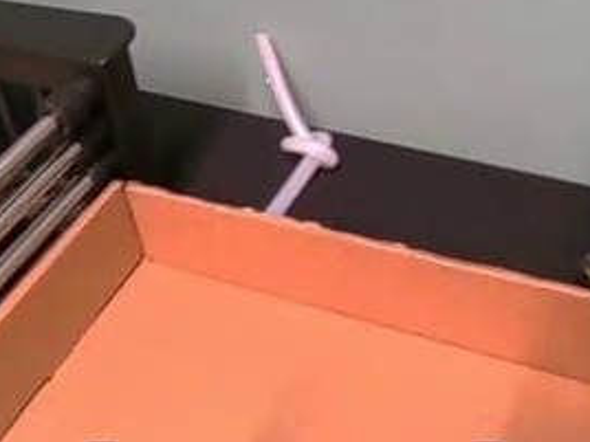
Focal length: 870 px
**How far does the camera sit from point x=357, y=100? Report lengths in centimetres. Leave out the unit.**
39.8

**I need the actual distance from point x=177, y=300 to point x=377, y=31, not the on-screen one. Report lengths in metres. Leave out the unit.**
0.142

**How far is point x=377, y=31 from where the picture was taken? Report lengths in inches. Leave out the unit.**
14.6

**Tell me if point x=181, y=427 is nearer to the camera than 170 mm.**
no

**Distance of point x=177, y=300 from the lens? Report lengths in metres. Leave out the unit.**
0.334

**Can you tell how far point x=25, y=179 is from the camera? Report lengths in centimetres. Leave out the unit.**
29.9

